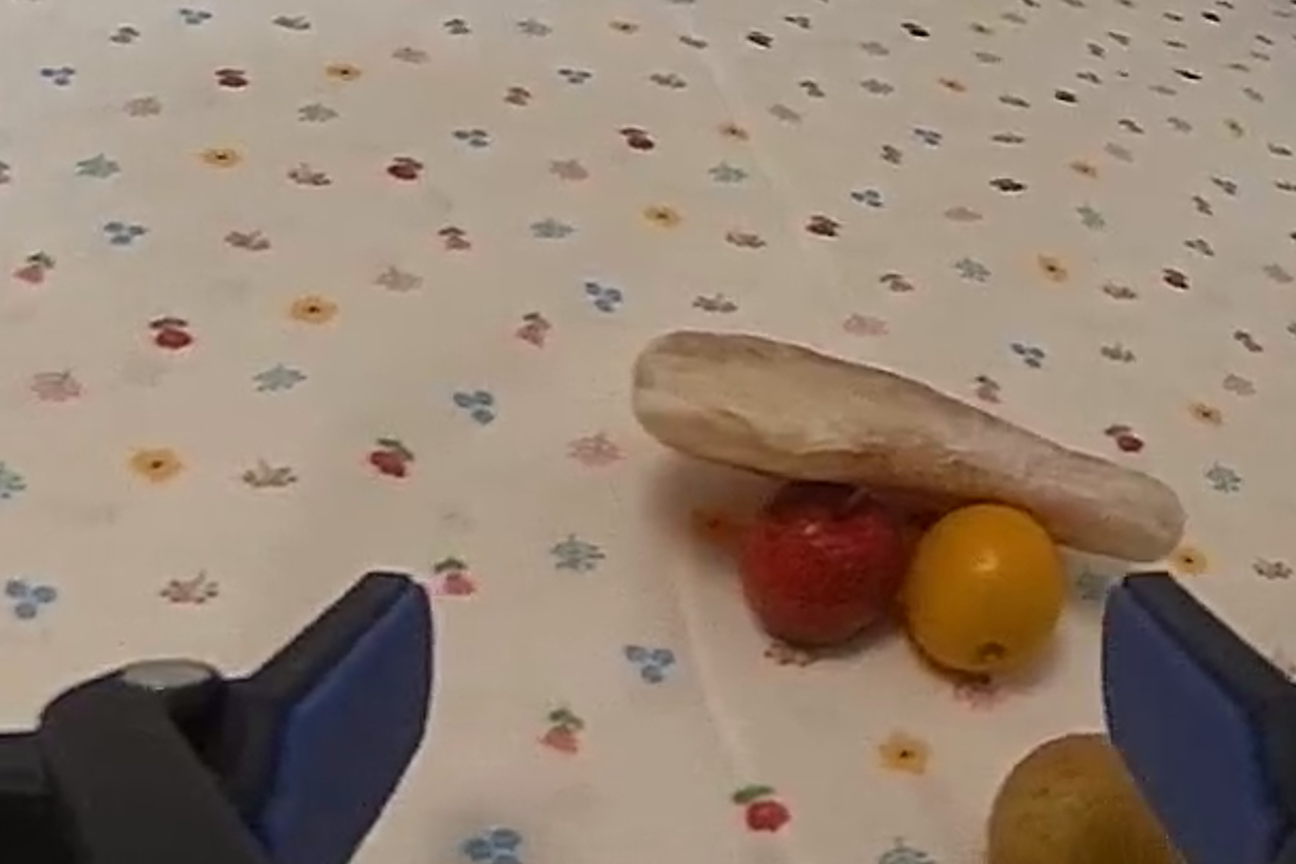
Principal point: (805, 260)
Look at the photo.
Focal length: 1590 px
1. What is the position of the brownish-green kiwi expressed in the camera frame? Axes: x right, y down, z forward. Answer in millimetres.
40, 78, 194
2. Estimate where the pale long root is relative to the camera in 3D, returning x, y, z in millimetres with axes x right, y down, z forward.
18, 31, 233
